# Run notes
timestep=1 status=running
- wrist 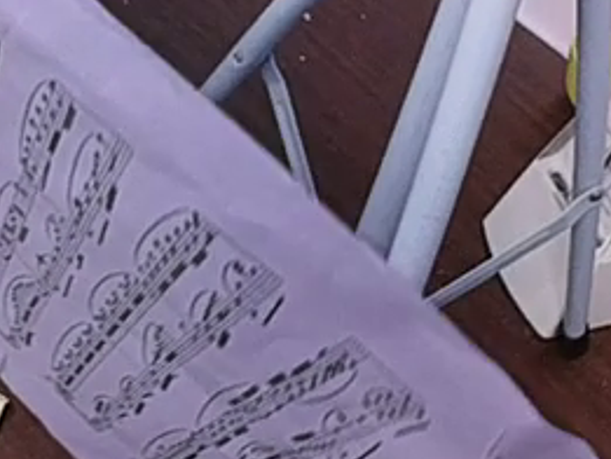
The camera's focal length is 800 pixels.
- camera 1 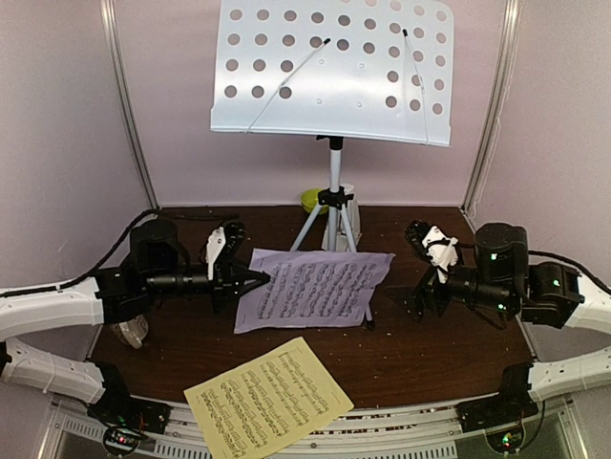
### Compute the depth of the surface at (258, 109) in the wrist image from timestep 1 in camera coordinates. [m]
0.530

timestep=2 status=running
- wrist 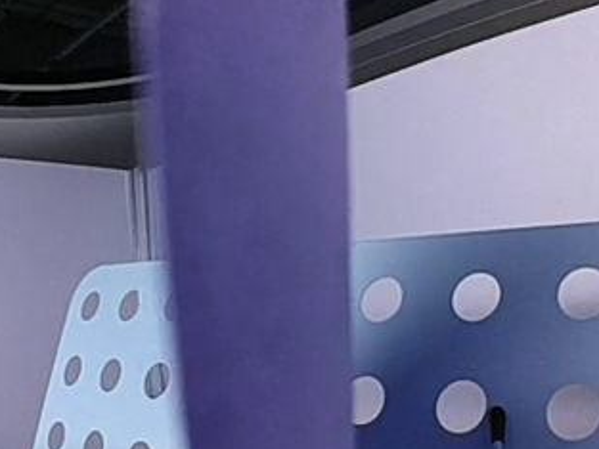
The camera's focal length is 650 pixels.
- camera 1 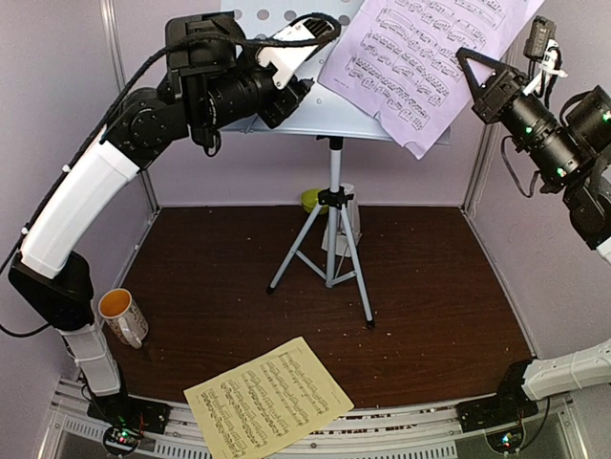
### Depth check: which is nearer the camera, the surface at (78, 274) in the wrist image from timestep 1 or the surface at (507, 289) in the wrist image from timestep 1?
surface at (78, 274) in the wrist image from timestep 1

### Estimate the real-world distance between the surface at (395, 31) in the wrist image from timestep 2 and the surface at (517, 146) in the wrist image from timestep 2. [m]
2.357

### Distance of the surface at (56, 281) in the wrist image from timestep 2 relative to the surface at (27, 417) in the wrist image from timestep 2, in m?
0.199

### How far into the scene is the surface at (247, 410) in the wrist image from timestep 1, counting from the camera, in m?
0.213

